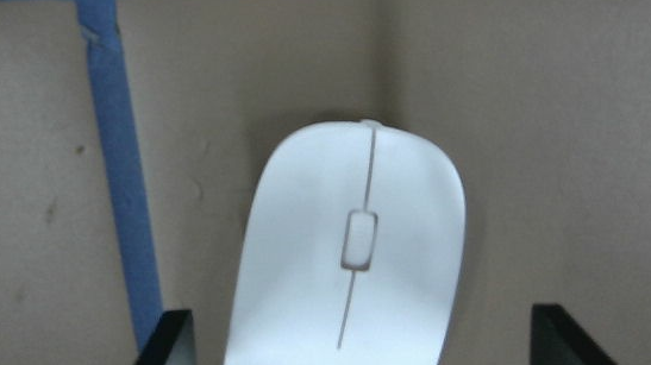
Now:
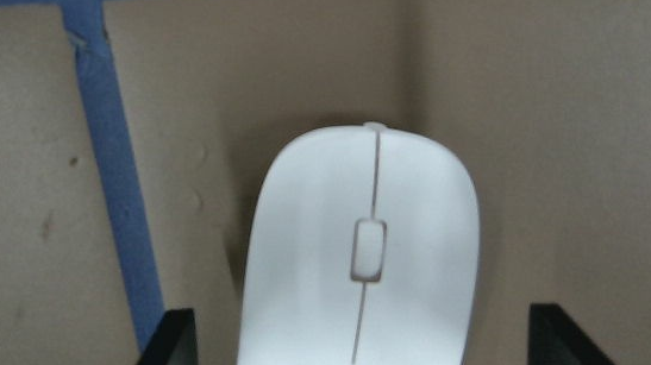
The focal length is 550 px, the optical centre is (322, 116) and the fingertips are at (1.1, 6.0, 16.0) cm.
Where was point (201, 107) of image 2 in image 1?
[206, 101]
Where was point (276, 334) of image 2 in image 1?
[270, 318]
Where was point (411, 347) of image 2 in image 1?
[397, 333]
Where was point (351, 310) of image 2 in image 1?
[339, 297]
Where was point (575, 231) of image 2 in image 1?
[557, 229]
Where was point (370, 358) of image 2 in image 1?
[356, 343]
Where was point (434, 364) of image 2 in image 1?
[416, 350]
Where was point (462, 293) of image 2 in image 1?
[447, 282]
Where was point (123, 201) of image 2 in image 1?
[126, 189]
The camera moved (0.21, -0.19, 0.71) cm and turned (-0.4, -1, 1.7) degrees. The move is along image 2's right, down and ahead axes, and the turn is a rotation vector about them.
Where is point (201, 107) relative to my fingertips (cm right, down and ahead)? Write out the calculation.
In image 1: (206, 101)
Lens distortion: small, but the point shifts too little to triangulate reliably
Estimated depth ≈ 14.0 cm
Right of the camera = (x - centre x) × depth / focal length = (201 - 322) × 14.0 / 550 = -3.1 cm
Down from the camera = (y - centre y) × depth / focal length = (107 - 116) × 14.0 / 550 = -0.2 cm
Offset = (right, down, depth) - fingertips = (-3.1, -0.2, 14.0) - (1.1, 6.0, 16.0) = (-4.2, -6.2, -2.0) cm
Between the fingers? no
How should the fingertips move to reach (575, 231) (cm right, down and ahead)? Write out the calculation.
In image 1: (557, 229)
Lens distortion: small
With the camera's turn undone = (557, 229) rotated by (0.4, 1, -1.7) degrees = (571, 219)
Disparity in y = 219 - 231 = -12 px
Pixels from centre = 219 - 116 = 103 px
Depth = (focal length × move down - pixels from centre × move ahead) / disparity = (550 × (-0.19) - 103 × 0.71) / (-12) = (-104.5 - 73.13) / (-12) = -177.63 / (-12) = 14.8 cm
Right of the camera = (x - centre x) × depth / focal length = (575 - 322) × 14.8 / 550 = 6.8 cm
Down from the camera = (y - centre y) × depth / focal length = (231 - 116) × 14.8 / 550 = 3.1 cm
Offset = (right, down, depth) - fingertips = (6.8, 3.1, 14.8) - (1.1, 6.0, 16.0) = (5.7, -2.9, -1.2) cm
Between the fingers? no
